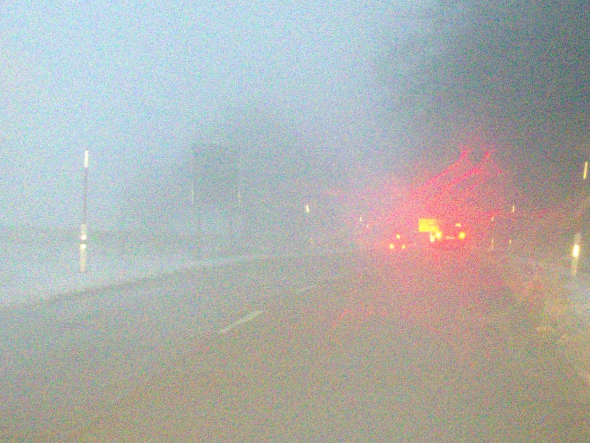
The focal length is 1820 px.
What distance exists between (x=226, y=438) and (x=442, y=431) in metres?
1.36

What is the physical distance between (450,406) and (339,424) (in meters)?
0.98

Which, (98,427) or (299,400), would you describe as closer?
(98,427)

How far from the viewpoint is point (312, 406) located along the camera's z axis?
41.6 ft

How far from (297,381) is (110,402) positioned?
1.85 m

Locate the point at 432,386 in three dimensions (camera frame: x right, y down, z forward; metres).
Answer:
(1.06, 1.26, 13.92)

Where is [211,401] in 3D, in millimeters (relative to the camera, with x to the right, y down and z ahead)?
(-599, 1282, 13111)

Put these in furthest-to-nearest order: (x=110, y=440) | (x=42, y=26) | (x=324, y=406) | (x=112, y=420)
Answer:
1. (x=42, y=26)
2. (x=324, y=406)
3. (x=112, y=420)
4. (x=110, y=440)

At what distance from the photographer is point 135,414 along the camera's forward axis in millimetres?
12226

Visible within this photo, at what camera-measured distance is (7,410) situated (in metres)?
12.3

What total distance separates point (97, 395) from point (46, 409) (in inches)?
33.6

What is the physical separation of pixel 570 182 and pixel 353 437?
74.7ft

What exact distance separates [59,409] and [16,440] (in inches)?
59.9

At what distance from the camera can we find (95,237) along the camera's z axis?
33277 mm

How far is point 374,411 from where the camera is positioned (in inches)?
480

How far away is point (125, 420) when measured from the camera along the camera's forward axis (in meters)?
11.7

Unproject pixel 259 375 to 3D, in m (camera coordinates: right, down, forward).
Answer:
(-0.29, 1.23, 14.66)

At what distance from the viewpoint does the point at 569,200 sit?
33.2 m

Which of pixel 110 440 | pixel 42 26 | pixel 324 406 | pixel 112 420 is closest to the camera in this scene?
pixel 110 440

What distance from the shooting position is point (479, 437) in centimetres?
1117

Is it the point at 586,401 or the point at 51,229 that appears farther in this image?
the point at 51,229

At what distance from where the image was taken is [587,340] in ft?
56.3
